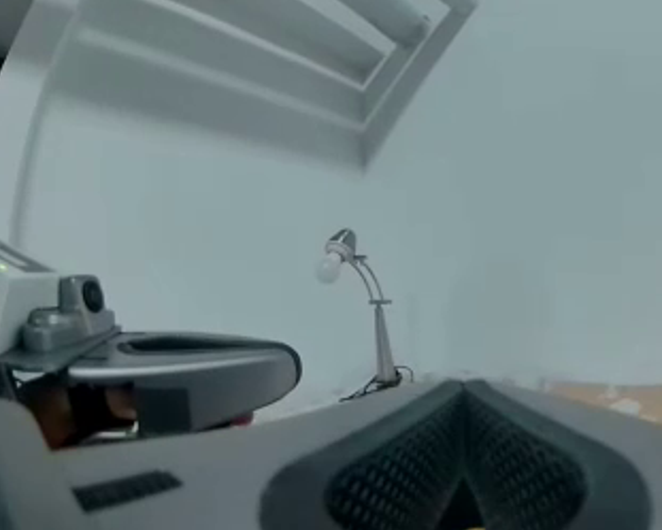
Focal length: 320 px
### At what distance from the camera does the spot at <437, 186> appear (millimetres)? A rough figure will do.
863 millimetres

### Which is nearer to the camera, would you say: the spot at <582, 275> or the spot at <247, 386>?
the spot at <247, 386>

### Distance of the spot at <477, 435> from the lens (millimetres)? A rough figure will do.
87 millimetres

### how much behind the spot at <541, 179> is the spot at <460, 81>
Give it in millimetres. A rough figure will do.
184 millimetres

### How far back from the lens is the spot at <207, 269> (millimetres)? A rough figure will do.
822 millimetres

